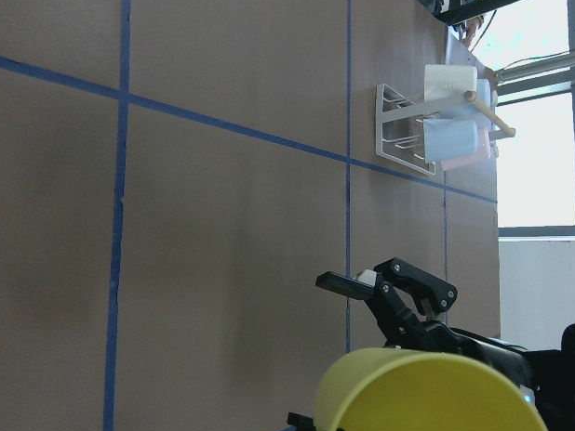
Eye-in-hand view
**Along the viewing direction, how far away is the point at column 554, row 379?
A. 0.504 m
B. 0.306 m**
B

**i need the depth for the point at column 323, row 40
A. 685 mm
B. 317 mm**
A

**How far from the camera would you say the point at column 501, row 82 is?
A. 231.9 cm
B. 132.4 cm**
B

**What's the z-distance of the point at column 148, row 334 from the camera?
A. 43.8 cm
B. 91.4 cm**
A

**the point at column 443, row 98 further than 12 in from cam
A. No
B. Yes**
B

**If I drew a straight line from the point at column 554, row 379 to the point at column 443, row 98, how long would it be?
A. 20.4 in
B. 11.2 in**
A

